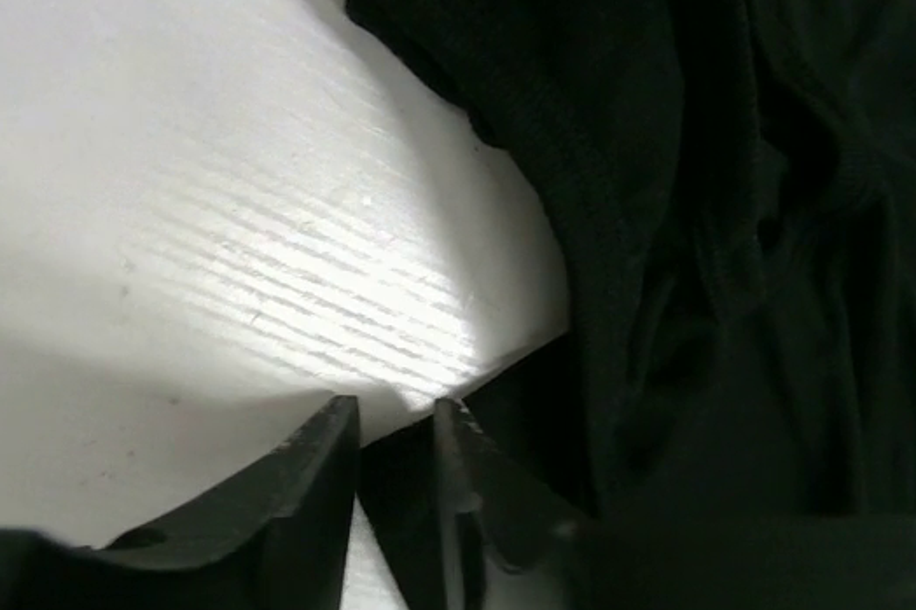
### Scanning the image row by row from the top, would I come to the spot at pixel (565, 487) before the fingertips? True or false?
false

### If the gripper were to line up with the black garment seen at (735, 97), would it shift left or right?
right

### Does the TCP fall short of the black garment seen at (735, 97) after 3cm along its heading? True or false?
true

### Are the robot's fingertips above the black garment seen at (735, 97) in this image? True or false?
false

